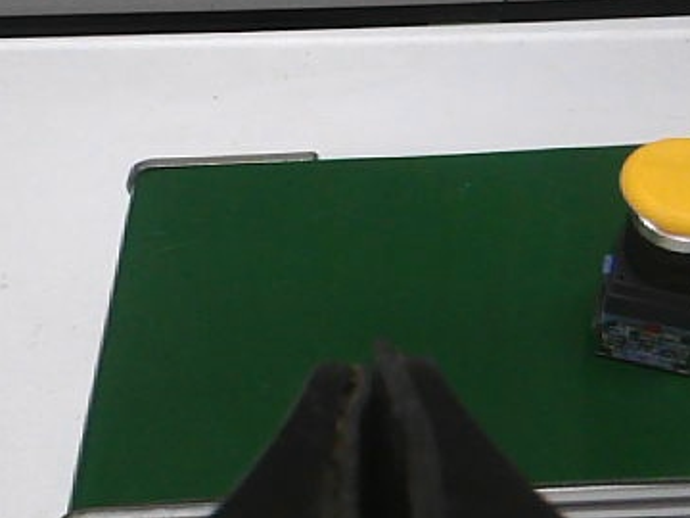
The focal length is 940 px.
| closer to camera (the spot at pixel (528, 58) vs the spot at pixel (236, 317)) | spot at pixel (236, 317) |
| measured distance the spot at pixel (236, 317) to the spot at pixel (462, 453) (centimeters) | 25.5 |
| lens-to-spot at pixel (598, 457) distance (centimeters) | 29.8 |
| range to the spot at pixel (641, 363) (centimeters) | 31.6 |
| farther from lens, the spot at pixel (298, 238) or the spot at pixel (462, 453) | spot at pixel (298, 238) |
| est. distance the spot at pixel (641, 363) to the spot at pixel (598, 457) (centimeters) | 3.8 |
